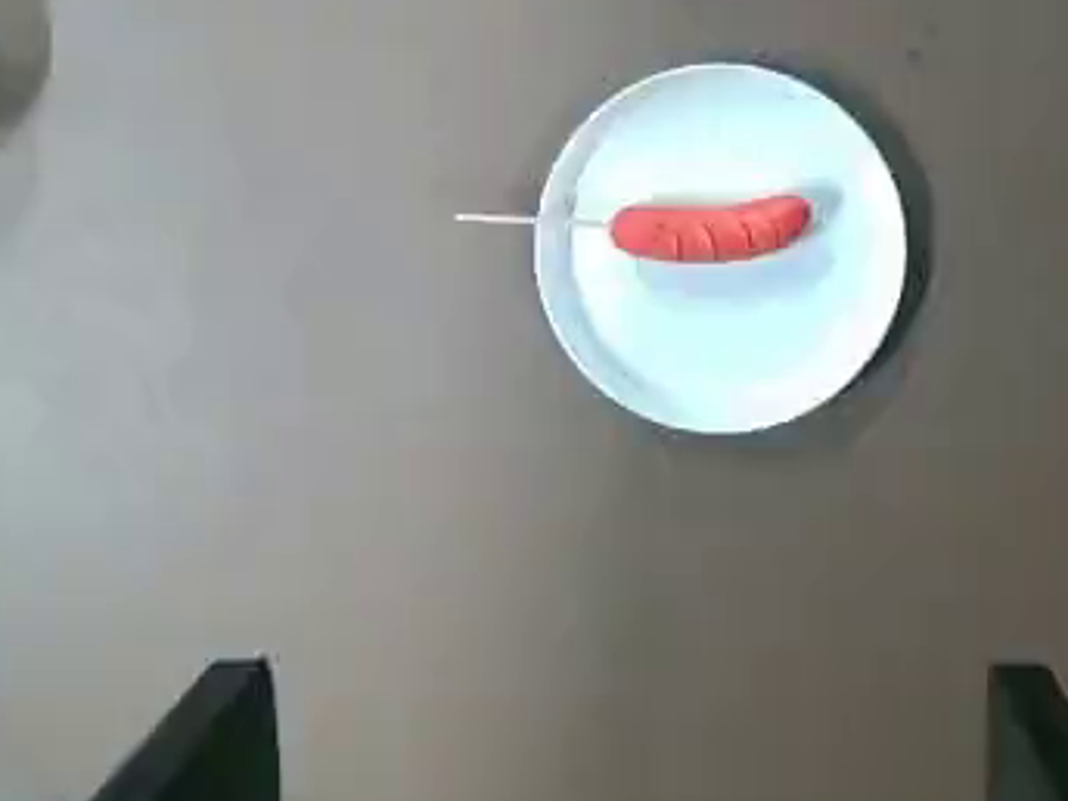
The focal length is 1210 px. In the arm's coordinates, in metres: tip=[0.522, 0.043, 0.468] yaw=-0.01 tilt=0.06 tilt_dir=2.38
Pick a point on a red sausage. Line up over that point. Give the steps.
Red sausage: pixel (678, 234)
Going straight down, the gripper lands at: (731, 292)
Gap right in the image: about -0.025 m
Gap up in the image: about 0.031 m
Image right, in the arm's axes = (cos(yaw), sin(yaw)) = (cos(-0.01), sin(-0.01)) = (1.000, -0.010)
Image up, in the arm's axes = (-sin(yaw), cos(yaw)) = (0.010, 1.000)
Move = gap right * image right + gap up * image up = -0.025 * (1.000, -0.010) + 0.031 * (0.010, 1.000) = (-0.025, 0.031) m
New position = tip + move = (0.522, 0.043) + (-0.025, 0.031) = (0.497, 0.074) m
Distance to move = sqrt((-0.025)^2 + 0.031^2) = 0.040 m
Lined up to begin with (within 0.02 m)? 0.040 >= 0.02, so no
